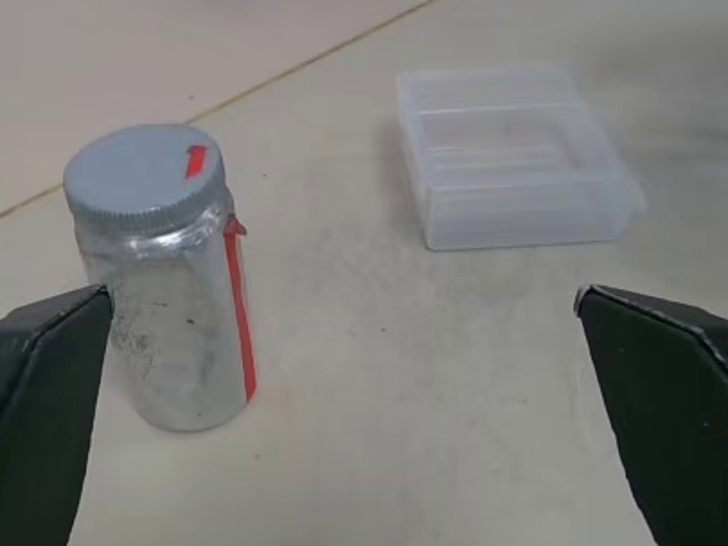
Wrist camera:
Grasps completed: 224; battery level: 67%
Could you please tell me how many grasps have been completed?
224 grasps.
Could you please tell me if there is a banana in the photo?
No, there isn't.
Depth of the jar near column 168, row 288 from the viewer (cm)? Format: JSON
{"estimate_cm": 21.2}
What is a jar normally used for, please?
Storing things.
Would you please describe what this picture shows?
A clear jar with a grey lid and red tape stands on a pale surface near a translucent plastic box, with two dark gripper fingers at the edges.
